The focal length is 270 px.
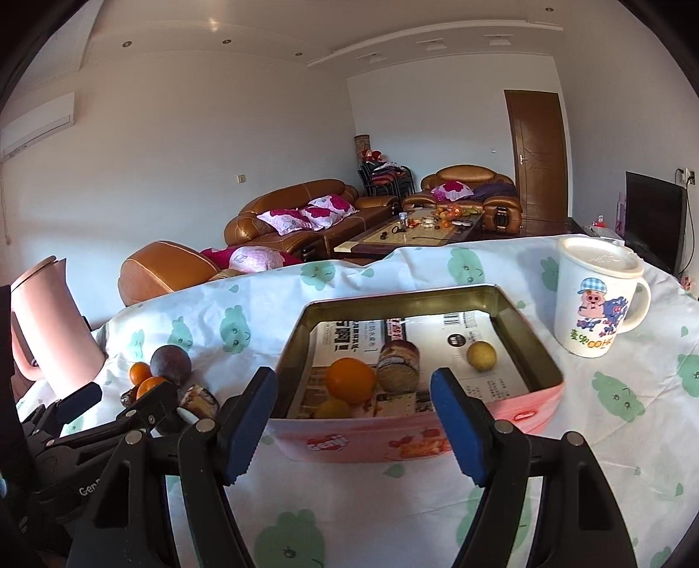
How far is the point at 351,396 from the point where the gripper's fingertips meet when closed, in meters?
0.071

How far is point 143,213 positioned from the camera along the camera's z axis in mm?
1710

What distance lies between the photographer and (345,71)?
3.336 metres

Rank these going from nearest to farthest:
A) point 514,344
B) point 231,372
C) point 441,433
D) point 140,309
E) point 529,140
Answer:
point 441,433 < point 514,344 < point 231,372 < point 140,309 < point 529,140

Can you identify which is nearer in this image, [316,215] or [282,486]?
[282,486]

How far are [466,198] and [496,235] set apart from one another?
634 mm

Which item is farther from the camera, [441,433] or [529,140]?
[529,140]

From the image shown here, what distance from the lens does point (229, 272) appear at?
115.6 centimetres

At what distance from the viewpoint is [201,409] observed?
188 millimetres

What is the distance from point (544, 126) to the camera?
8.541ft

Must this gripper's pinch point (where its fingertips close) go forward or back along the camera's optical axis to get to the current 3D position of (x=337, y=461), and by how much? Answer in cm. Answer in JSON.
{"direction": "forward", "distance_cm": 3.0}

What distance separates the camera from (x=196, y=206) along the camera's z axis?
215.6cm

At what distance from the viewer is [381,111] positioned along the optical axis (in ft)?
12.143

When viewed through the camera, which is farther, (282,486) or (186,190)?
(186,190)

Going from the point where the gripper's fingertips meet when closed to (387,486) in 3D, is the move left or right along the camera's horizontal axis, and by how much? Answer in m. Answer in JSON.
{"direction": "right", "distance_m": 0.021}

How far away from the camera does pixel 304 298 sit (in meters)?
0.301

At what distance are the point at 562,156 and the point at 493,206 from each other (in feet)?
6.046

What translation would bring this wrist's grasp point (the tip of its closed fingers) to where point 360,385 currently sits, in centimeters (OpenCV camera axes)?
(0.5, 2.6, 6.2)

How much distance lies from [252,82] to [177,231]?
207.1cm

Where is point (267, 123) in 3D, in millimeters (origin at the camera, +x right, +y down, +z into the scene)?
(-1041, -2165, 2626)

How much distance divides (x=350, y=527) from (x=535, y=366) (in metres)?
0.175

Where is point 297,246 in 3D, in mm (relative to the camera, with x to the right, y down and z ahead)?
(-435, -432, 2072)

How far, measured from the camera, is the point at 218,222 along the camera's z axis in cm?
239.9

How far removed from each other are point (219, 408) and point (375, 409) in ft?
0.462

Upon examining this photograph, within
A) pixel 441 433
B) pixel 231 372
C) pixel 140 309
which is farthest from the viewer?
pixel 140 309

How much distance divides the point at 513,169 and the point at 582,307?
4.295 m

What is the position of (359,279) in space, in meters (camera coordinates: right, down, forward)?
(0.008, -0.024, 0.299)
